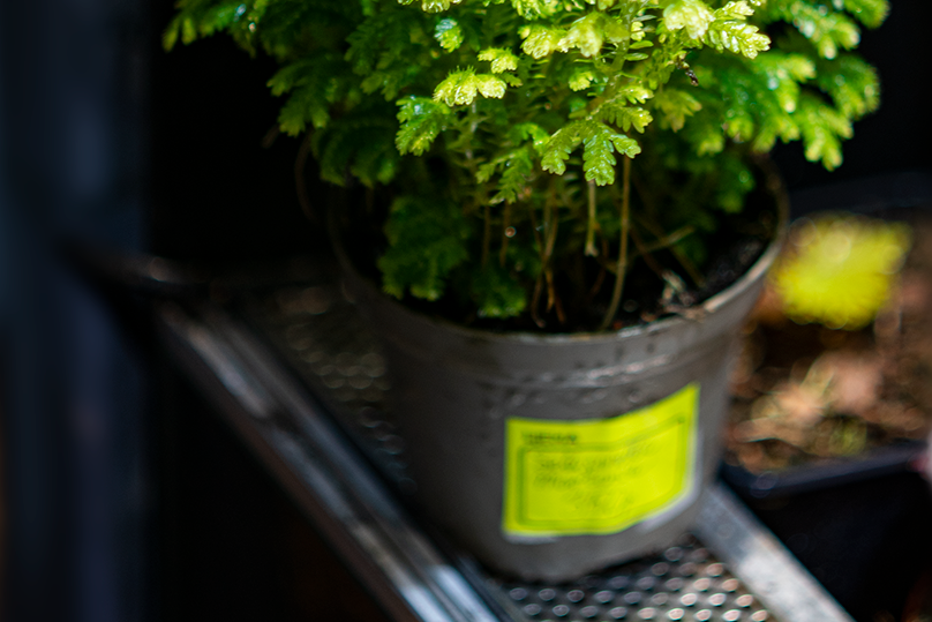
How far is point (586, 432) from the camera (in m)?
0.968
